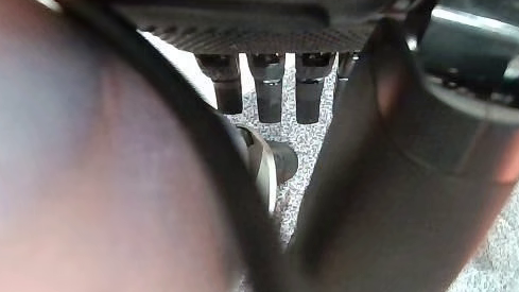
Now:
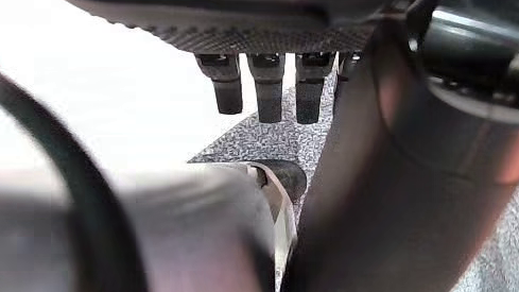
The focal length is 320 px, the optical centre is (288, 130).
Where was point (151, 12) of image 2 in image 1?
on the gripper
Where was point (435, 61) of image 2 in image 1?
on the gripper
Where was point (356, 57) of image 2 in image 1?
on the gripper
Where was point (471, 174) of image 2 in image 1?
on the gripper
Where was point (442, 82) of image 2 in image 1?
on the gripper
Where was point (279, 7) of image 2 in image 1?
on the gripper
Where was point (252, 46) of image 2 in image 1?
on the gripper
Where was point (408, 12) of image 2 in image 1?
on the gripper
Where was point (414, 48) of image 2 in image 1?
on the gripper
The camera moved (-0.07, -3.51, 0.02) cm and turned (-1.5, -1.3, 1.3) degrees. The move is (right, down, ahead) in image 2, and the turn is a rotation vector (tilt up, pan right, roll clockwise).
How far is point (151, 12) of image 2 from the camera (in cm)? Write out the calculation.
Match in image 1: it moves with the camera, so can't triangulate
Depth ~ 6.2 cm
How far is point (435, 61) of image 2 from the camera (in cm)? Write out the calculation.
Match in image 1: it moves with the camera, so can't triangulate
Depth ~ 5.5 cm
